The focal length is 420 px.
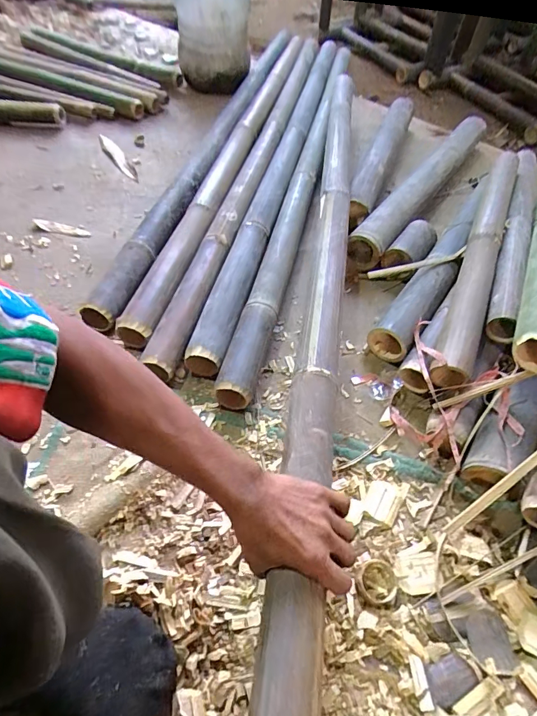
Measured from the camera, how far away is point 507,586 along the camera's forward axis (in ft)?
1.668

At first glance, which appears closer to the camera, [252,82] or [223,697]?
[223,697]

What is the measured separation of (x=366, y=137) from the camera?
51.67 inches

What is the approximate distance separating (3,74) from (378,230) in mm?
1108

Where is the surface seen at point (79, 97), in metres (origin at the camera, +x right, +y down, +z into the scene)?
(-0.511, -0.705, 1.125)

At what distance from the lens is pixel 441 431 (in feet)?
1.961

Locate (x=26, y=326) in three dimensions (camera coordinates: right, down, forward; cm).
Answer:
(-16.1, -2.1, 27.7)

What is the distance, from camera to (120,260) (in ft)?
2.534

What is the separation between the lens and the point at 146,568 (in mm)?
509

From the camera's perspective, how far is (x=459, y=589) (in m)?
0.503

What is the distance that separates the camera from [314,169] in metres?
0.963

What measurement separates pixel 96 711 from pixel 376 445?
1.482ft

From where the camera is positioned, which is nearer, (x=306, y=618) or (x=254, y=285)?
(x=306, y=618)

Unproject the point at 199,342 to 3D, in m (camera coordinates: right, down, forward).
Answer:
(-0.109, -0.024, 0.652)

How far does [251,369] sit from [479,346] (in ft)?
1.184

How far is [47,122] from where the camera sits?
1092 millimetres

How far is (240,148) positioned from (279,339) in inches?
22.44

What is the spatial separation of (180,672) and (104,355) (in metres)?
0.363

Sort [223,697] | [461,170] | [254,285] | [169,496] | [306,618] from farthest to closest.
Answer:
[461,170] > [254,285] > [169,496] > [223,697] > [306,618]

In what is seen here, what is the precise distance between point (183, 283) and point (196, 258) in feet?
0.241

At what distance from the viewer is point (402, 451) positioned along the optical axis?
62.5 centimetres

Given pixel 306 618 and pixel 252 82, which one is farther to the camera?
pixel 252 82

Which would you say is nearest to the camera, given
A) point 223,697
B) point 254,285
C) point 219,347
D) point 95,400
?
point 95,400
